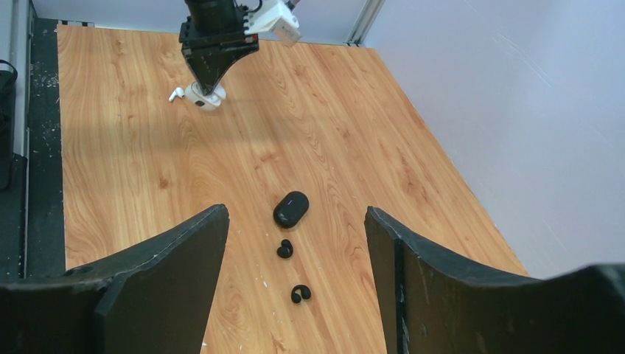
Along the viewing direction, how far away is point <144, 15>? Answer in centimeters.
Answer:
Point <144, 15> has a depth from the camera of 64.4 centimeters.
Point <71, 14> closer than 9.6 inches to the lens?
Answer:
No.
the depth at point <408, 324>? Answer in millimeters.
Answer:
In camera coordinates, point <408, 324> has a depth of 91 millimeters.
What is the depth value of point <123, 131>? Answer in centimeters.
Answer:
Looking through the camera, point <123, 131> is about 46.7 centimeters away.
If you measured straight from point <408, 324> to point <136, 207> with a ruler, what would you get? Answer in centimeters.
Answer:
Straight-line distance, point <408, 324> to point <136, 207>: 41.1 centimeters.
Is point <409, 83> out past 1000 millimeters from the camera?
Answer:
No.
